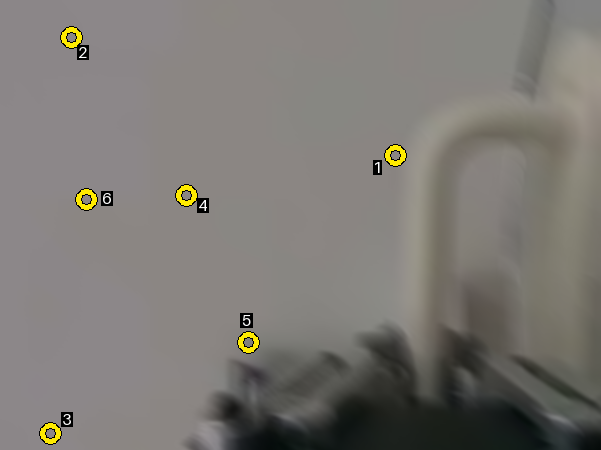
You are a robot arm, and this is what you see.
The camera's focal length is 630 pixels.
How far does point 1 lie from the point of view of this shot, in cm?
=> about 67.6 cm
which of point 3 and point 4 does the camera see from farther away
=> point 3
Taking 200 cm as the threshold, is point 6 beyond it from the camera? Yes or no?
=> no
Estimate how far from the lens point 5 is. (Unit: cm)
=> about 92.6 cm
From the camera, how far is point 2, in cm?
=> about 68.8 cm
